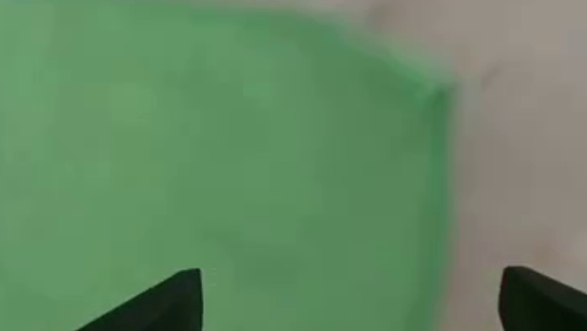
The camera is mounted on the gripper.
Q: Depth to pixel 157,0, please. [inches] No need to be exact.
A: The camera is 8 inches from pixel 157,0.
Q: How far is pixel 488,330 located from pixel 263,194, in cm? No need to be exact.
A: I get 9 centimetres.
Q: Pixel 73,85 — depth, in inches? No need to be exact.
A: It's about 8 inches away.
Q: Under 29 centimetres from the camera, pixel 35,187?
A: Yes
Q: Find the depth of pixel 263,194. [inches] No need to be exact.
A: Maybe 8 inches.
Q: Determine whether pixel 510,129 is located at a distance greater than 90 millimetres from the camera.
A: Yes
